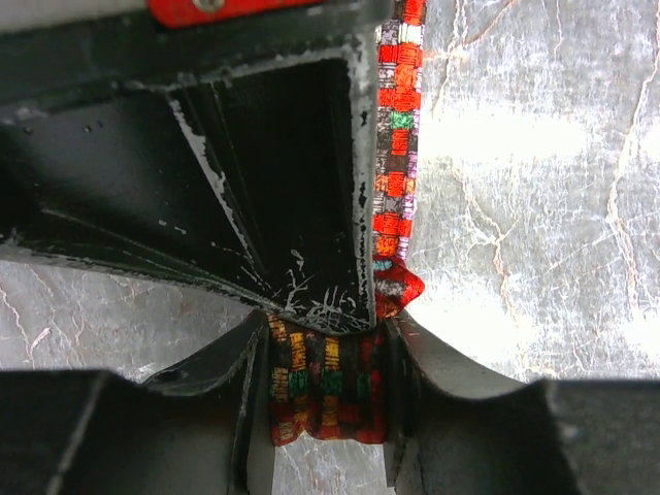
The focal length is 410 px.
The spot at pixel 566,345 is at a depth of 0.157 m.
The estimated distance from the spot at pixel 571,208 to the spot at pixel 231,294 is 0.130 m.
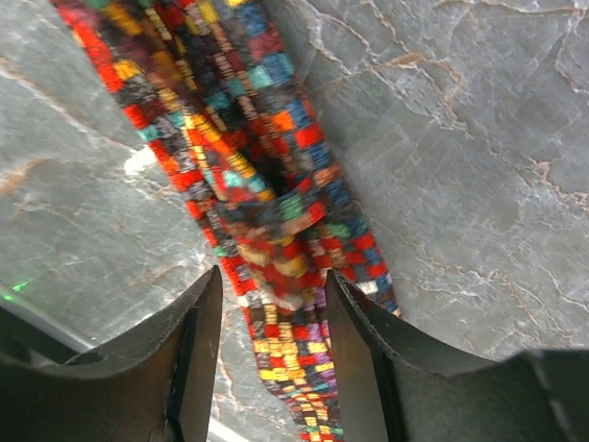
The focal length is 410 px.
The spot at pixel 415,29 is at a depth of 0.130 m.
The estimated distance from the spot at pixel 91,203 to the spot at pixel 415,29 is 0.133 m.
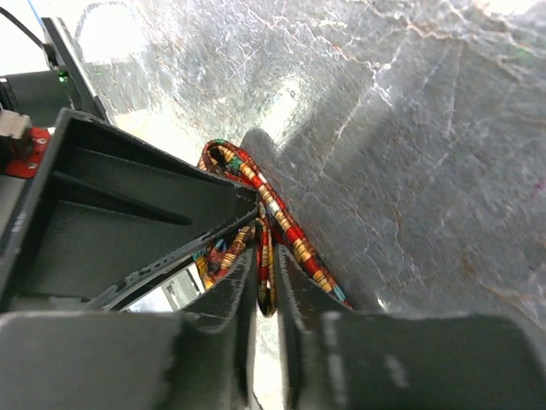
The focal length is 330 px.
The spot at pixel 298,275 is at a depth of 0.109 m.
The estimated distance from the spot at pixel 404,81 to the spot at pixel 299,205 is 0.066 m.
